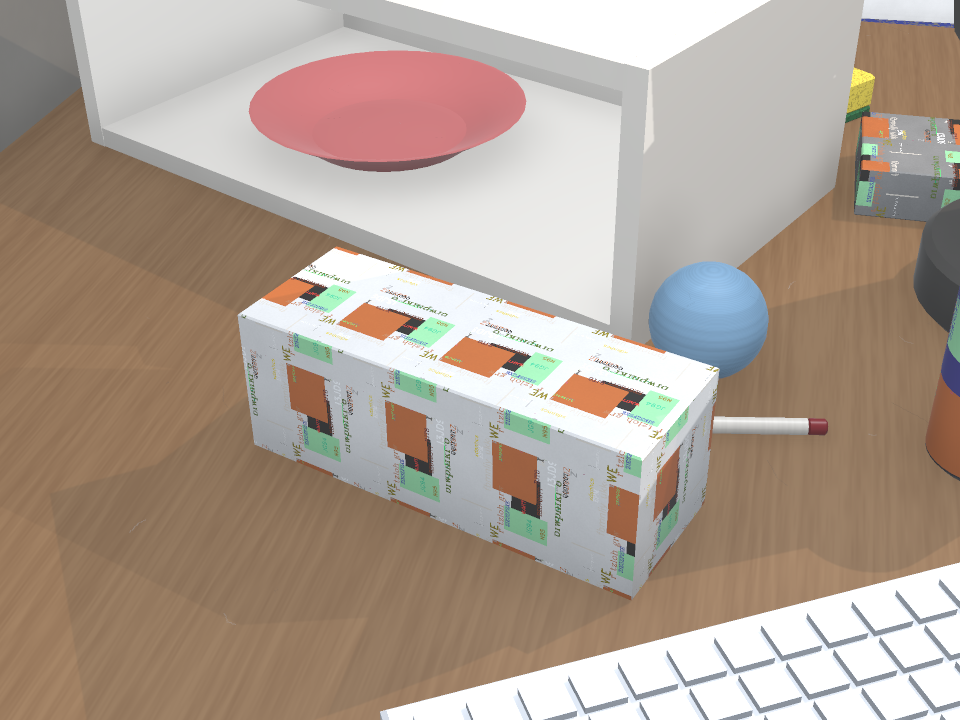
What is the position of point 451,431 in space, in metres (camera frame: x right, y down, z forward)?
(-0.011, 0.029, 0.532)

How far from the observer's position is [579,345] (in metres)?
0.546

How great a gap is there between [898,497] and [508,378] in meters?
0.183

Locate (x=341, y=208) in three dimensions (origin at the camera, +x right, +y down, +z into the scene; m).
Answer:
(-0.080, -0.088, 0.773)

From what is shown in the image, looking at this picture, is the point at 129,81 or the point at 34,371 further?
the point at 129,81

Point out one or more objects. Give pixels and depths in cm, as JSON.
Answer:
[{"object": "ball", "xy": [710, 316], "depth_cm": 61.2}]

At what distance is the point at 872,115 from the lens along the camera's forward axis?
0.832m

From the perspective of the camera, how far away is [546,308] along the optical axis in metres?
0.689

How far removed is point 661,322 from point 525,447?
0.141 meters

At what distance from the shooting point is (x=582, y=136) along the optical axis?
0.852 meters

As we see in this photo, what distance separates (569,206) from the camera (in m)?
0.772

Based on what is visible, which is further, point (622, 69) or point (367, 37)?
point (367, 37)

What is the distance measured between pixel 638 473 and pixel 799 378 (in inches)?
7.54

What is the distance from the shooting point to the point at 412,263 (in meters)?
0.738

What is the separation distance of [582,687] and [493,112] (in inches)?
18.65

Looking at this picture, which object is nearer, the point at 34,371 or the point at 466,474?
the point at 466,474

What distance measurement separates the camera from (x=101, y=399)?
0.640 m

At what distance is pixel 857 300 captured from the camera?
0.709 meters
